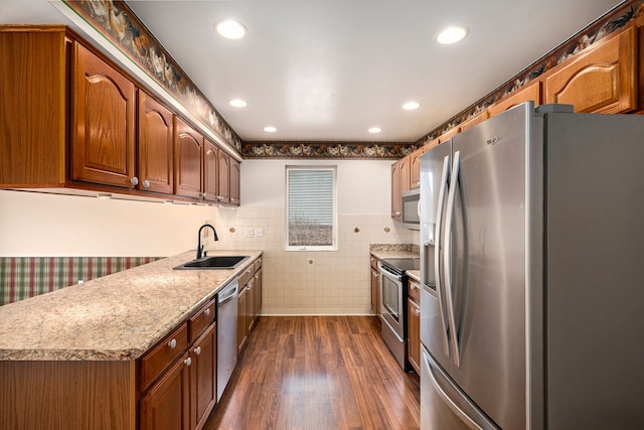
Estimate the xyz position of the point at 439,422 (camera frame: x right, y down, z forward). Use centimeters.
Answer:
(62, 110, 152)

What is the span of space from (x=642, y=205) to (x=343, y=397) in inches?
83.5

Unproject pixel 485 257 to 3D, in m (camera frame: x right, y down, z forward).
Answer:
(0.67, 0.17, 1.16)

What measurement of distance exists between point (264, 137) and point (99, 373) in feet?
10.7

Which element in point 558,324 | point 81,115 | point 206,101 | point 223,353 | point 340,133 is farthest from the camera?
point 340,133

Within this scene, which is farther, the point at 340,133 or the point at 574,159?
the point at 340,133

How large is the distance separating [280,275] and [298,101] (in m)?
2.40

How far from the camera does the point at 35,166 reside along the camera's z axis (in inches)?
44.8

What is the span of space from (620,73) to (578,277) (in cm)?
91

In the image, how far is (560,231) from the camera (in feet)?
3.26

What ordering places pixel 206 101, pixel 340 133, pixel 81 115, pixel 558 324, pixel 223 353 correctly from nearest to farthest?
pixel 558 324
pixel 81 115
pixel 223 353
pixel 206 101
pixel 340 133

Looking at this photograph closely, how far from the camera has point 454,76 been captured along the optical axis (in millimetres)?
2121

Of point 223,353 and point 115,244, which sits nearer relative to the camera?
point 223,353

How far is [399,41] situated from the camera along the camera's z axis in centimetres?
169

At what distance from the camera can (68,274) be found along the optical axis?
2748 millimetres

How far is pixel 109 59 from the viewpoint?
135cm

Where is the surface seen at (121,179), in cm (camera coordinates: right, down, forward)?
(-101, -18, 144)

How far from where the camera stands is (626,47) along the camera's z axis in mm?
1176

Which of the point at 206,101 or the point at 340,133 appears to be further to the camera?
the point at 340,133

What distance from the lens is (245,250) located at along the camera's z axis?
4.01 m

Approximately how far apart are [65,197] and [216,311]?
6.75 ft

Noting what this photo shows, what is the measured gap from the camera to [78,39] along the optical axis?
1.18 meters

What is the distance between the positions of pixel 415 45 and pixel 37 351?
2275 millimetres
